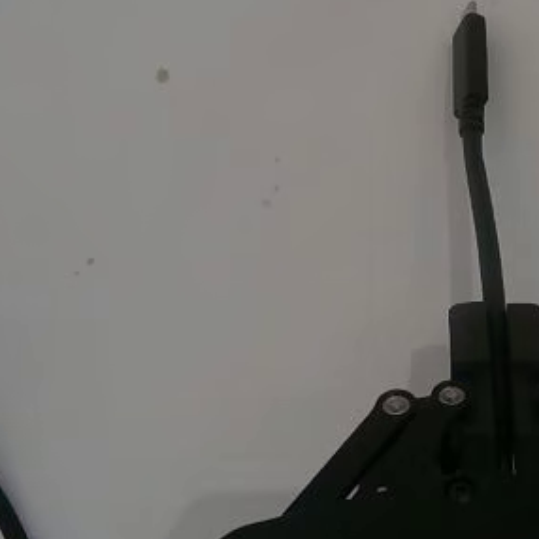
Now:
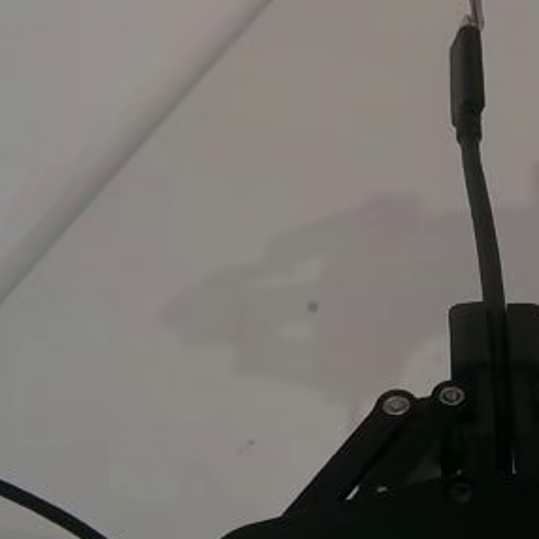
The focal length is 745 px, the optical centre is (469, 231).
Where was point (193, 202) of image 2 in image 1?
out of view
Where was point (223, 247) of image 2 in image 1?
[52, 0]
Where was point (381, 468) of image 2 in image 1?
on the gripper
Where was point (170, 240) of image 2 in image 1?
out of view
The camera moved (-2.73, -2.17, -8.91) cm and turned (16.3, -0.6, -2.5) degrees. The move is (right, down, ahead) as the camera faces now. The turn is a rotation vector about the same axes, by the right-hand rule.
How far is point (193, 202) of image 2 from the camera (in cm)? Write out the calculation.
Same point in image 1: out of view, so can't triangulate
Depth by eye ≈ 41.8 cm
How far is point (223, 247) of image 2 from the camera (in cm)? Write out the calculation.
Same point in image 1: (52, 0)
Lens distortion: small
Corrected for the turn = (52, 0) rotated by (-16.3, 0.6, 2.5) degrees = (87, 203)
Disparity in x = 87 - 223 = -136 px
Pixels from centre = 87 - 469 = -382 px
Depth = (focal length * move right - pixels from centre * move ahead) / disparity = (745 * (-2.73) - (-382) * (-8.91)) / (-136) = (-2033.85 - 3403.62) / (-136) = -5437.47 / (-136) = 40.0 cm
